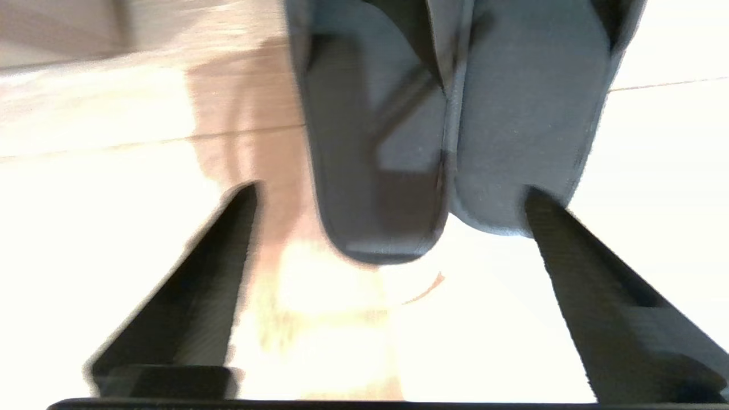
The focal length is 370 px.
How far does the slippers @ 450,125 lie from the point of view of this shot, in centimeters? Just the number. 19.7
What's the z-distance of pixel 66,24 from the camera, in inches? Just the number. 7.6
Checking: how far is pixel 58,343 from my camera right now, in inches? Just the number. 9.5
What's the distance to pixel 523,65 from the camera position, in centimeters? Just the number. 18.6
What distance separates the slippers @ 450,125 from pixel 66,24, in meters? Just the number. 0.212
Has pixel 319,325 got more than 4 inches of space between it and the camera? Yes.
